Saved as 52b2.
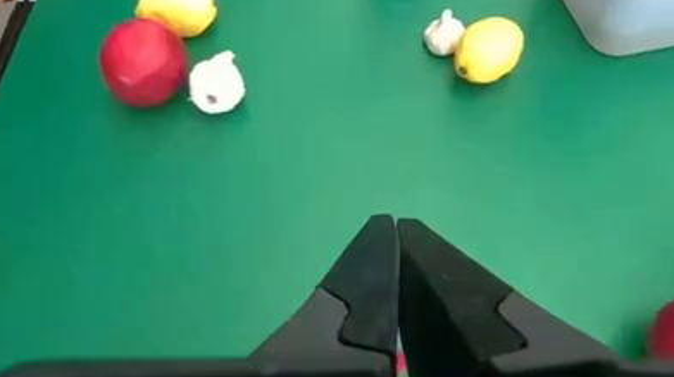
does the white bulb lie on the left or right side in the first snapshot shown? Left.
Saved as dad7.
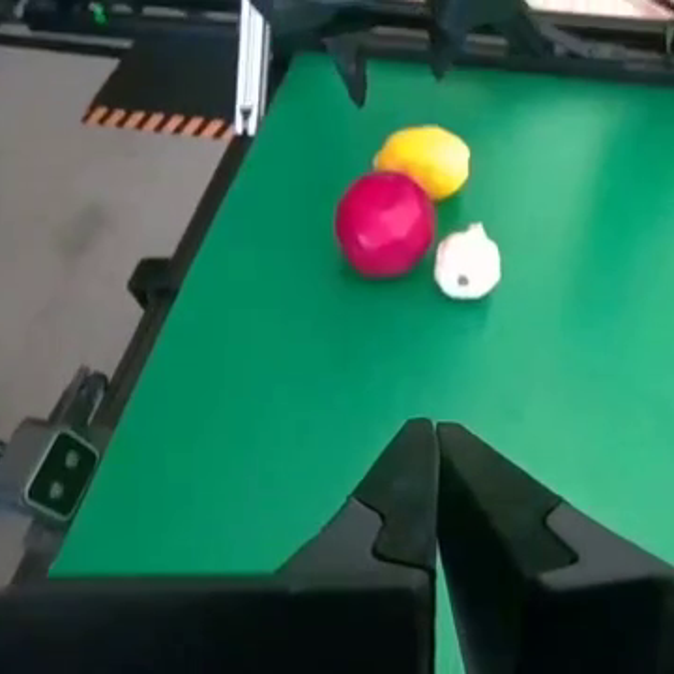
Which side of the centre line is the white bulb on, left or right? Right.
